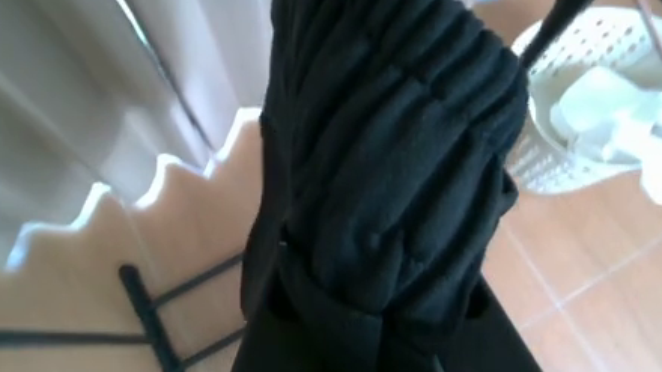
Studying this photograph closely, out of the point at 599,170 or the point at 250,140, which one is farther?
the point at 250,140

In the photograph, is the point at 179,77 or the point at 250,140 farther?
the point at 250,140

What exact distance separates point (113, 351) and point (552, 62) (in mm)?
1343

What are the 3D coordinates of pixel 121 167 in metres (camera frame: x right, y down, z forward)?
(-0.498, -0.043, 1.148)

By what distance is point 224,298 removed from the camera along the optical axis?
122.3cm

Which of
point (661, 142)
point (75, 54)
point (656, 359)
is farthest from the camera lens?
point (656, 359)

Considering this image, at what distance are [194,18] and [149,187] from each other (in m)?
0.551

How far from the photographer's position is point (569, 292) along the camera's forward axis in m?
1.249

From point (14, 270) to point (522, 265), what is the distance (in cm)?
132.0

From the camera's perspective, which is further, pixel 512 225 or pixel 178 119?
pixel 512 225

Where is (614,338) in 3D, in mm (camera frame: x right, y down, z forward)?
(705, 379, 1215)

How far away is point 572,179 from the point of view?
44.55 inches

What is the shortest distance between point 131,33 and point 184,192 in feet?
1.924

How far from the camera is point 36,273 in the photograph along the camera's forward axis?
1.239 meters

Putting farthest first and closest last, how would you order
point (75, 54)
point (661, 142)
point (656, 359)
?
point (656, 359), point (661, 142), point (75, 54)

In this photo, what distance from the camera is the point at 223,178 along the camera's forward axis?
4.361 feet

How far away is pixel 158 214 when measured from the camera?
4.242 ft

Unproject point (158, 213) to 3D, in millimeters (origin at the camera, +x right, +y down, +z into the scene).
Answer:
(-461, 72, 1294)

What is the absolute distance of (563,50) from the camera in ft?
4.134

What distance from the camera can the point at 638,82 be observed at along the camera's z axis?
1.203 metres

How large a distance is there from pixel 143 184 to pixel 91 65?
46.0 centimetres

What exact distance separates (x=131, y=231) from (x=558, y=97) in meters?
1.203

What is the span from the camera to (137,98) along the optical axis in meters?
0.975
